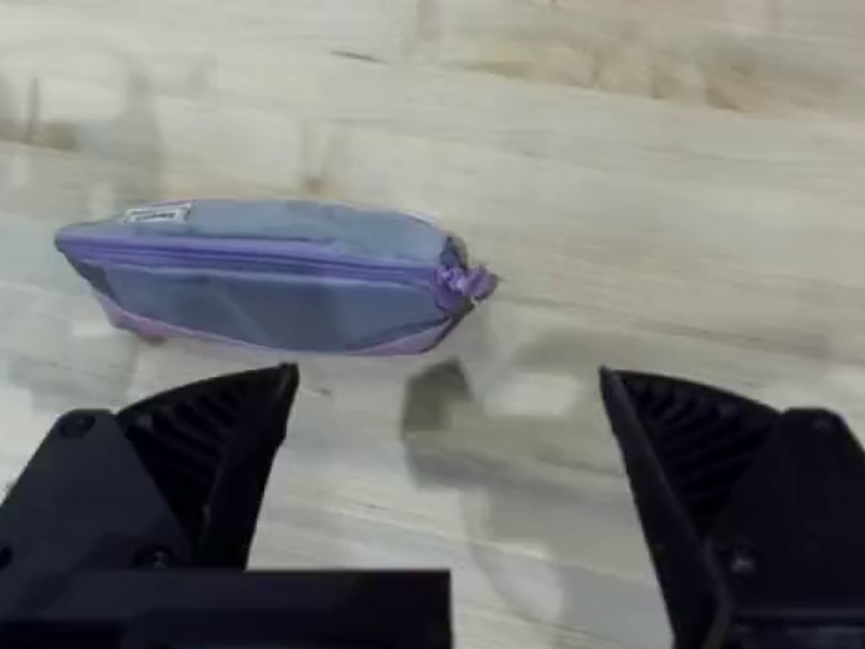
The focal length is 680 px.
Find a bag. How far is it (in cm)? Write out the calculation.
Pixel: (296, 276)
Endpoints: (270, 349), (280, 201)
Apparent size = √((280 - 270)² + (349 - 201)²) = 148 px
Physical size ≈ 8.4 cm
Distance from the camera = focal length × physical size / apparent size = 680 × 8.4 / 148 = 38.6 cm
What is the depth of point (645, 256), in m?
0.40
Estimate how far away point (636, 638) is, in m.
0.39
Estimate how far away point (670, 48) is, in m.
0.41
